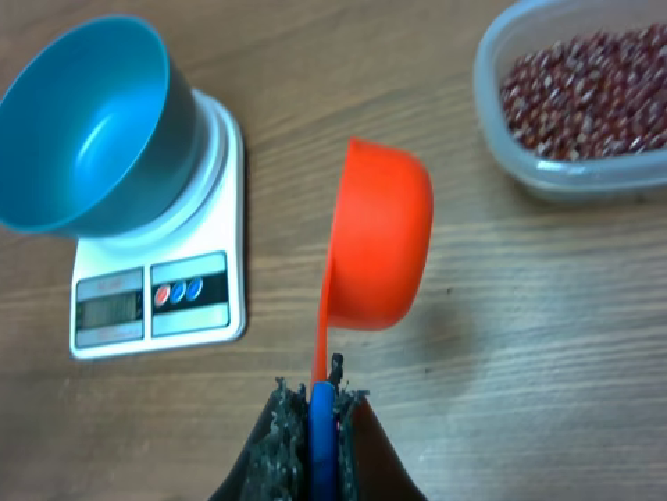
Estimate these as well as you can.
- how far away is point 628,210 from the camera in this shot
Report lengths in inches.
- about 10.4 inches
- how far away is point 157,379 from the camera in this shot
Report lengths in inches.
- about 13.2 inches
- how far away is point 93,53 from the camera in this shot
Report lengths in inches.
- about 13.8 inches
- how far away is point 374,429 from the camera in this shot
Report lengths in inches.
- about 2.9 inches
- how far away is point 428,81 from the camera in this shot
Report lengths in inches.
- about 13.4 inches
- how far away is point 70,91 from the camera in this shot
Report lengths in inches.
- about 14.3 inches
